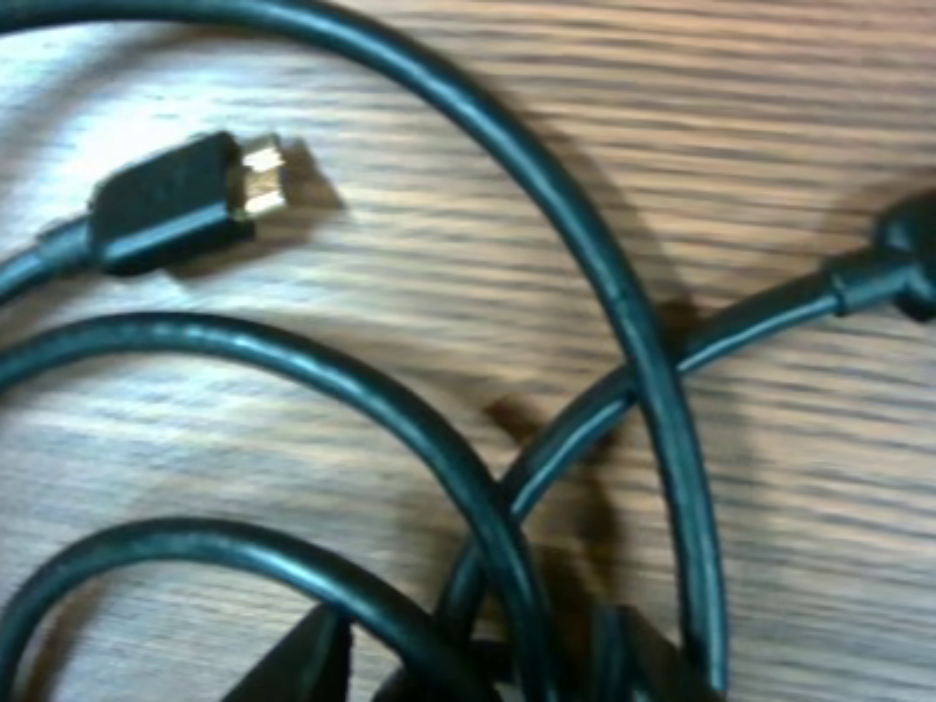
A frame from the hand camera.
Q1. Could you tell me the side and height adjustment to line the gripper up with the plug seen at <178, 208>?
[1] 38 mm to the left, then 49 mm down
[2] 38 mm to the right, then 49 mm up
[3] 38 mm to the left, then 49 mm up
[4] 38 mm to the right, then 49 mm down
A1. [3]

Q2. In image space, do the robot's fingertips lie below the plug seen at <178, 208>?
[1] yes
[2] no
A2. [1]

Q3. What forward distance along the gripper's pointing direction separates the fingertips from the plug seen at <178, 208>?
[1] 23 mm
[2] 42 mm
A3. [1]

